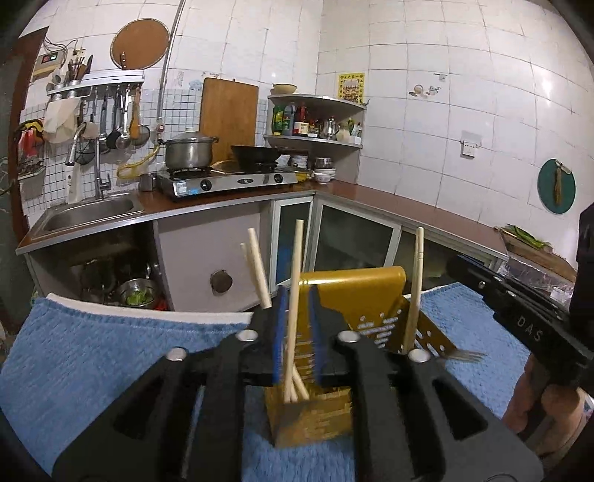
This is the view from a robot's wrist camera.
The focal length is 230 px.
- Quick one: depth of the surface at (327, 365)? (in m) Roughly is fine. Answer in JSON.
- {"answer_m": 0.07}
- how far away is the surface at (226, 50) from the surface at (327, 365)
(in m) Roughly is fine. Answer in JSON.
- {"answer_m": 1.73}
- Give the depth of the surface at (227, 87) relative to the camera. (in m) Roughly is fine. Answer in JSON.
- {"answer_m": 1.23}
- The surface at (226, 50) is how far from the camera? (in m) Roughly is fine. Answer in JSON.
- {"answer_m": 1.11}
- How far into the scene is the surface at (218, 51), counting from the camera? (in m) Roughly is fine. Answer in JSON.
- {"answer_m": 1.08}
- In this picture, how far from the camera is the surface at (438, 94)? (in m) Roughly is fine. Answer in JSON.
- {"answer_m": 1.11}
- What distance separates the surface at (204, 154) from the camera? (in m) Roughly is fine. Answer in JSON.
- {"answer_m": 0.96}
- How far does the surface at (169, 64) lie from the point of view of this shot? (in m) Roughly is fine. Answer in JSON.
- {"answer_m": 0.90}
